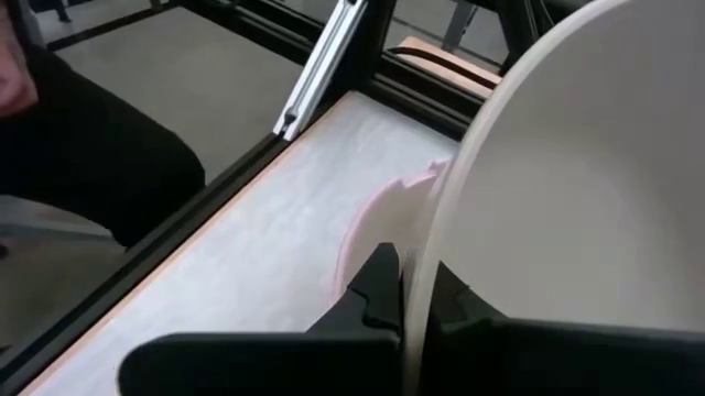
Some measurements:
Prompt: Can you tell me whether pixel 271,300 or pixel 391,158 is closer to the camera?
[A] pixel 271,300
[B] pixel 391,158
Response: A

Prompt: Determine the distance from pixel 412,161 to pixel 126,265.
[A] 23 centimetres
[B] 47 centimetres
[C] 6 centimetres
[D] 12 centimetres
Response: A

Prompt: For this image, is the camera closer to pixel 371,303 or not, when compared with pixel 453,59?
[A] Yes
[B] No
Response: A

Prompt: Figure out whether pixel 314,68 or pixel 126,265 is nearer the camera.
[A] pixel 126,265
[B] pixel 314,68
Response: A

